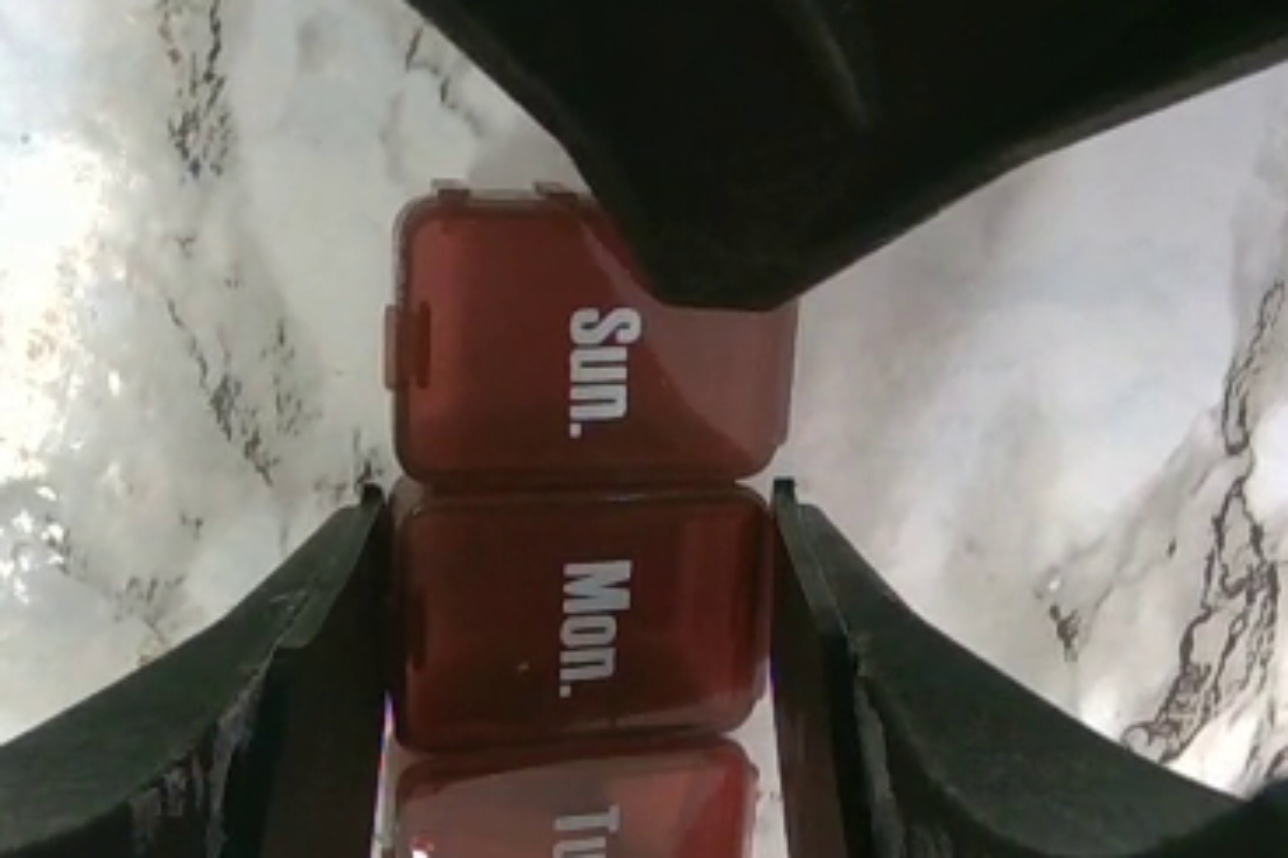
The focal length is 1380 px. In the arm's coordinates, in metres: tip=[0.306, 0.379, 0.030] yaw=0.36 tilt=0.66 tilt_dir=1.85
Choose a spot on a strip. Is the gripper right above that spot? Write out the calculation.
Strip: at (568, 618)
Where the gripper would land: (583, 542)
Error right in the image ≈ -0.001 m
Error up in the image ≈ -0.004 m
Image right, in the arm's axes = (cos(yaw), sin(yaw)) = (cos(0.36), sin(0.36)) = (0.936, 0.352)
Image up, in the arm's axes = (-sin(yaw), cos(yaw)) = (-0.352, 0.936)
Move = error right × image right + error up × image up = -0.001 × (0.936, 0.352) + (-0.004) × (-0.352, 0.936) = (0.000, -0.004) m
New position = tip + move = (0.306, 0.379) + (0.000, -0.004) = (0.306, 0.375) m
Distance to move = √(0.000² + (-0.004)²) = 0.004 m
Lined up (within 0.02 m)? 0.004 < 0.02, so yes
